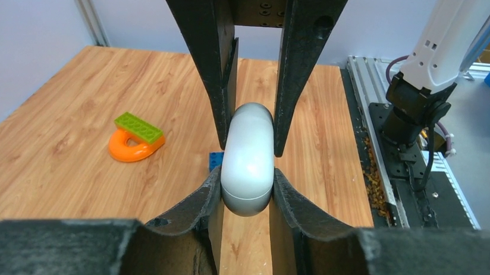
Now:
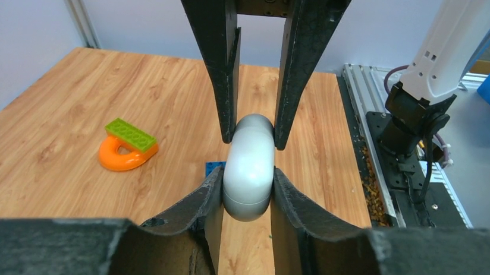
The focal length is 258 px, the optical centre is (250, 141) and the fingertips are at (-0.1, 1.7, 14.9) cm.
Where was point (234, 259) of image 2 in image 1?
[237, 244]
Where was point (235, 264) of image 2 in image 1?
[237, 248]
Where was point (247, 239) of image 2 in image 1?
[249, 225]
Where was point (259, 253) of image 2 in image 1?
[260, 238]
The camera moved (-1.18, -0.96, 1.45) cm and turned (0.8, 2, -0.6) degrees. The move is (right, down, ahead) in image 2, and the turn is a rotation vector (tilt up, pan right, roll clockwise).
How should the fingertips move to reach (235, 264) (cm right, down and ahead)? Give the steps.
Match in image 1: (237, 248)
Lens distortion: small
With the camera's turn undone = (237, 248) rotated by (-0.8, -2, 0.6) degrees = (227, 252)
Parallax in y = 252 − 264 = -12 px
Pixels from centre = 252 − 141 = 111 px
Depth = (focal length × move down − pixels from centre × move ahead) ÷ parallax = (258 × (-0.96) − 111 × 1.45) ÷ (-12) = (-247.68 − 160.95) ÷ (-12) = -408.63 ÷ (-12) = 34.1 cm
Right of the camera ≈ -2.1 cm
Down from the camera ≈ 16.4 cm
From the fingertips = (right, down, depth) − fingertips = (-2.1, 16.4, 34.1) − (-0.1, 1.7, 14.9) = (-2.0, 14.7, 19.2) cm
Would closing now pinch that exact spot? no
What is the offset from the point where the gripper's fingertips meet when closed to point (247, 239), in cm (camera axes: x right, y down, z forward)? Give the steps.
Match in image 1: (249, 225)
Lens distortion: small
With the camera's turn undone = (249, 225) rotated by (-0.8, -2, 0.6) degrees = (239, 229)
Parallax in y = 229 − 239 = -10 px
Pixels from centre = 229 − 141 = 88 px
Depth = (focal length × move down − pixels from centre × move ahead) ÷ parallax = (258 × (-0.96) − 88 × 1.45) ÷ (-10) = (-247.68 − 127.6) ÷ (-10) = -375.28 ÷ (-10) = 37.5 cm
Right of the camera = (x − centre x) × depth ÷ focal length = (247 − 250) × 37.5 ÷ 258 = -0.4 cm
Down from the camera = (y − centre y) × depth ÷ focal length = (239 − 141) × 37.5 ÷ 258 = 14.2 cm
From the fingertips = (right, down, depth) − fingertips = (-0.4, 14.2, 37.5) − (-0.1, 1.7, 14.9) = (-0.3, 12.5, 22.6) cm
Would closing now pinch that exact spot? no
